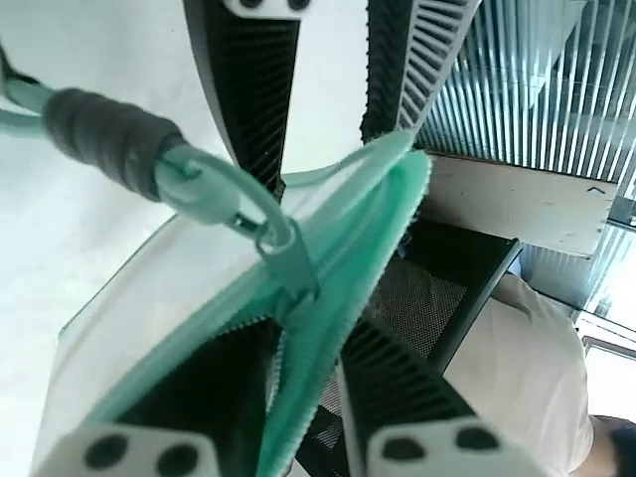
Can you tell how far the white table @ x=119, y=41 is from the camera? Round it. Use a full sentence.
The white table @ x=119, y=41 lies at roughly 0.33 metres from the camera.
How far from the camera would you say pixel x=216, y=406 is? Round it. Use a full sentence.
Looking through the camera, pixel x=216, y=406 is about 0.09 metres away.
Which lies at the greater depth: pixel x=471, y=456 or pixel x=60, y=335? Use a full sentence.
From the camera's viewpoint, the farther of pixel x=471, y=456 and pixel x=60, y=335 is pixel x=60, y=335.
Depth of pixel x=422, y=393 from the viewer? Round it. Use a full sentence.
From the viewpoint of this photo, pixel x=422, y=393 is 0.09 metres away.
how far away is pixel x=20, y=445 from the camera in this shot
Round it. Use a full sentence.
The z-distance from the camera to pixel x=20, y=445 is 0.38 metres.
